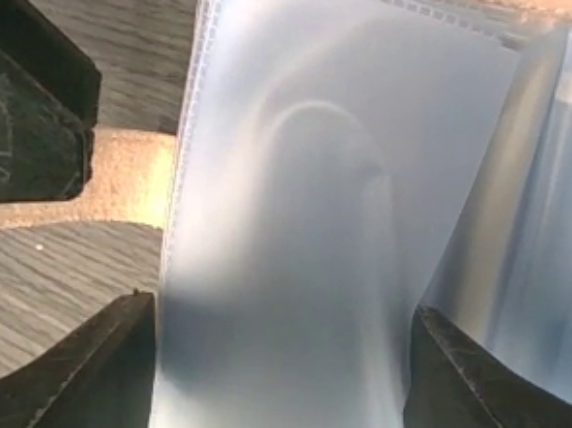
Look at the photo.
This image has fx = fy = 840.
[request] Which of the two, the surface at column 51, row 256 or the surface at column 280, row 217, is further from the camera? Format: JSON
[reply] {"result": "surface at column 51, row 256"}
[request] i need the depth for the surface at column 187, row 200
Report lengths in centimeters. Format: JSON
[reply] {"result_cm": 14.6}
[request] Tell me the distance between the camera and the surface at column 291, row 241. Report lengths in centimeters. Format: JSON
[reply] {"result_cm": 14.0}
[request] Find the distance between the surface at column 59, row 359 and the camera. Report lengths in centimeters. Format: JSON
[reply] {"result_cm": 11.2}
[request] How far is the surface at column 84, row 239 from me, looking through this camera? Report lengths in centimeters. Format: JSON
[reply] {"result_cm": 20.9}
